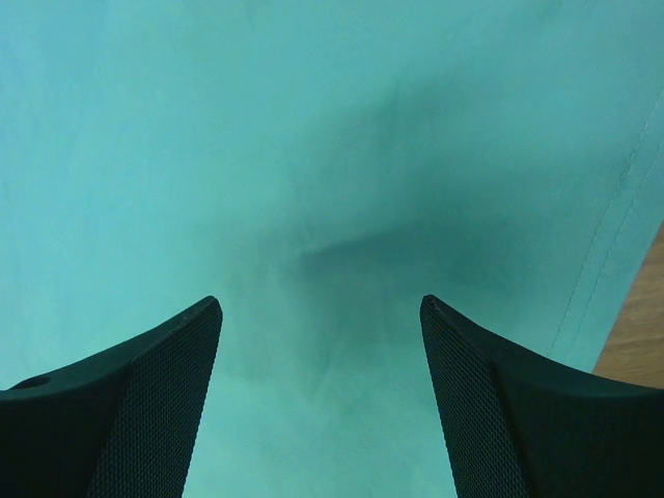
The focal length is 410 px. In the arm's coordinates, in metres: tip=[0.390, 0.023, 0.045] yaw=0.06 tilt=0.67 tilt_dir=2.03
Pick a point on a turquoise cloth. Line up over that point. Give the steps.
Turquoise cloth: pixel (319, 165)
Where the gripper would land: (342, 277)
Offset right in the picture ≈ -0.009 m
Offset up in the picture ≈ 0.049 m
Picture right, in the arm's axes = (cos(yaw), sin(yaw)) = (cos(0.06), sin(0.06)) = (0.998, 0.060)
Picture up, in the arm's axes = (-sin(yaw), cos(yaw)) = (-0.060, 0.998)
Move = offset right * picture right + offset up * picture up = -0.009 * (0.998, 0.060) + 0.049 * (-0.060, 0.998) = (-0.012, 0.048) m
New position = tip + move = (0.390, 0.023) + (-0.012, 0.048) = (0.378, 0.071) m
Length of the move = sqrt((-0.012)^2 + 0.048^2) = 0.049 m
Lined up already (within 0.02 m)? 0.049 >= 0.02, so no
